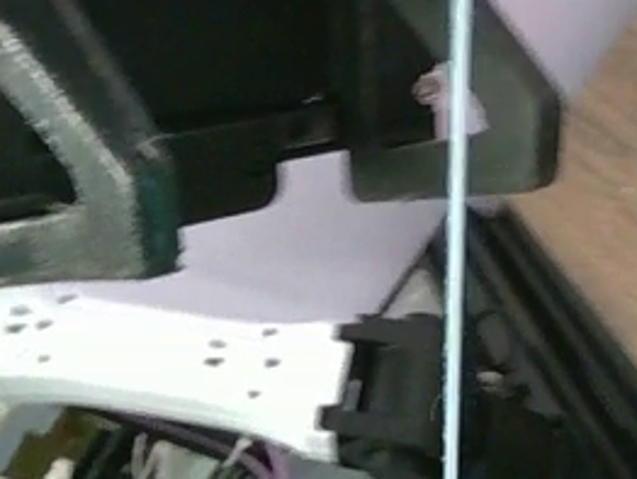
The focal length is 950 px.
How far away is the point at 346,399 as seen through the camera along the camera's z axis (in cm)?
47.4

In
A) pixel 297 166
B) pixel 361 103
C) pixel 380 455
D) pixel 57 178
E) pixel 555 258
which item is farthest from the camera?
pixel 297 166

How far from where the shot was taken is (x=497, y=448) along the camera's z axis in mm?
506

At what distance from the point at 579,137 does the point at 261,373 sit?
0.325 metres

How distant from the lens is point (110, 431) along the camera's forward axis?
4.597ft

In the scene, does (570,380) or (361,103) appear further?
(570,380)

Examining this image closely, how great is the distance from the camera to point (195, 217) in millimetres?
198

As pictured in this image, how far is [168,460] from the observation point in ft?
3.883

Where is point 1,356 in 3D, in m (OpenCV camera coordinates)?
(-0.158, 0.059, 0.500)

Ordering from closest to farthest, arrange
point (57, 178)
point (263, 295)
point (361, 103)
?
point (57, 178), point (361, 103), point (263, 295)

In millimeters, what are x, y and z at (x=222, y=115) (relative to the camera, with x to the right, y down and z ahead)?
(-19, -25, 196)

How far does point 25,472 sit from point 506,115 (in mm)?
1525

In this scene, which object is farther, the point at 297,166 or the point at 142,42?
the point at 297,166

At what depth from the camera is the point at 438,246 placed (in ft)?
2.643

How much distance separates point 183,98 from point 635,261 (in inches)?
17.21

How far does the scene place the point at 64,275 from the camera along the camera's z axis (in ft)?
0.465

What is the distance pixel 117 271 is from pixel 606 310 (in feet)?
1.611

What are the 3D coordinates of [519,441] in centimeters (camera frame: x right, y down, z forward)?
(11.1, 11.2, 51.6)

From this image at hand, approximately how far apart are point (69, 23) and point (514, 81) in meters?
0.061

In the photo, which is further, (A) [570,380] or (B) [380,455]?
(A) [570,380]

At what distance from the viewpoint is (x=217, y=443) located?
0.882m

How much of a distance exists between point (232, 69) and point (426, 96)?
0.039m

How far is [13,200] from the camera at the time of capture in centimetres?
16.6
